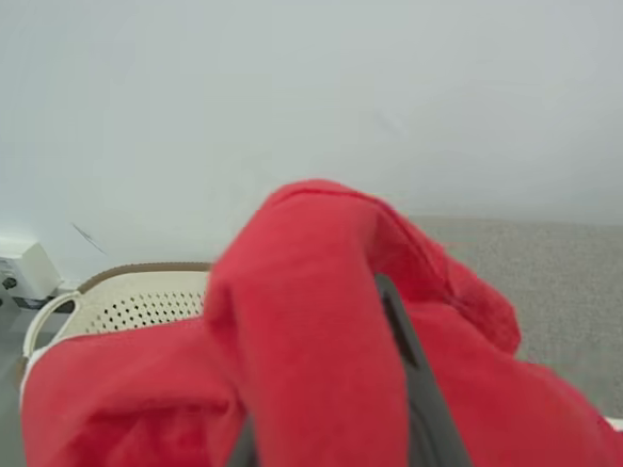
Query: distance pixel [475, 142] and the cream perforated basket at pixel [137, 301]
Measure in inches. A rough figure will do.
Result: 19 inches.
